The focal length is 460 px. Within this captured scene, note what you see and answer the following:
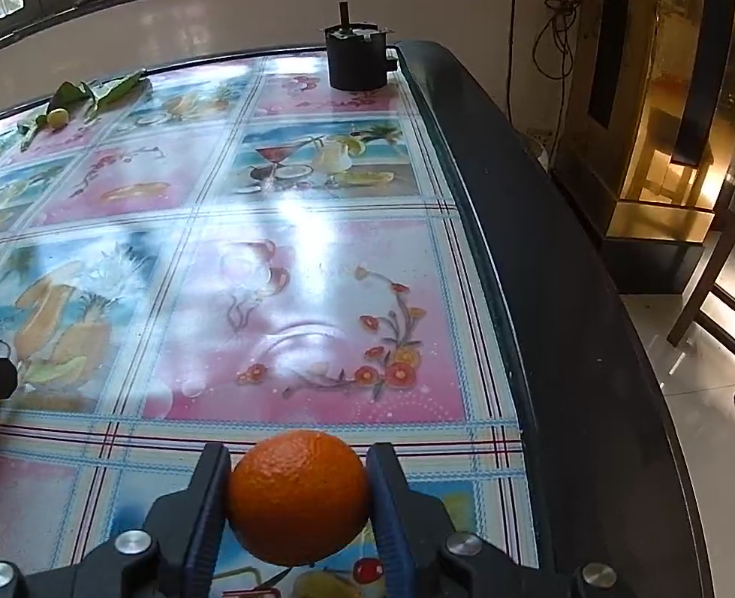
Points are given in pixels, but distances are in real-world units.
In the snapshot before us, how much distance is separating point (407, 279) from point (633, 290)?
4.454 feet

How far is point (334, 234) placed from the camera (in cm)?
23.6

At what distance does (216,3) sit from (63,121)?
0.804 metres

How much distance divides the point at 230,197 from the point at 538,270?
179 mm

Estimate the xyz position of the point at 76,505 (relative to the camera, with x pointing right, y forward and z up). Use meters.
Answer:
(-0.101, 0.127, -0.072)

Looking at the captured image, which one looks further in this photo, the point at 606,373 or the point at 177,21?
the point at 177,21

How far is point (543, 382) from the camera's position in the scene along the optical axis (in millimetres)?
164

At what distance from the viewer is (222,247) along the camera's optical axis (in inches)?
9.03

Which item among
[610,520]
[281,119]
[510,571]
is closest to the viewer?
[510,571]

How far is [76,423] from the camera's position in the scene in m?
0.151

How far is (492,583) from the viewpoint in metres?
0.064

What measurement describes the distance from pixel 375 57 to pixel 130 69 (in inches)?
40.26

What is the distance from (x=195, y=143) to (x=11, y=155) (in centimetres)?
25.3

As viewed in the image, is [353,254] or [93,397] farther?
[353,254]

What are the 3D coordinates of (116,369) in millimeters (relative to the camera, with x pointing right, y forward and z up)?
(-104, 171, -29)

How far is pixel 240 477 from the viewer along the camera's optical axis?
0.314 ft

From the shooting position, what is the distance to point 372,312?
19.6 cm

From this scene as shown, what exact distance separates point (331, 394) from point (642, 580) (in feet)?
0.427

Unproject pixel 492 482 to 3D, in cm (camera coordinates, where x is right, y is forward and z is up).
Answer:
(4.3, 14.0, -5.9)

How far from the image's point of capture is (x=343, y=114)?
0.360 m

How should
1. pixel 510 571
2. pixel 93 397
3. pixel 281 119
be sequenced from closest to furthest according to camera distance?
pixel 510 571 → pixel 93 397 → pixel 281 119

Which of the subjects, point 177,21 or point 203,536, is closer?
point 203,536

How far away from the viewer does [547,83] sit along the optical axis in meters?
1.198
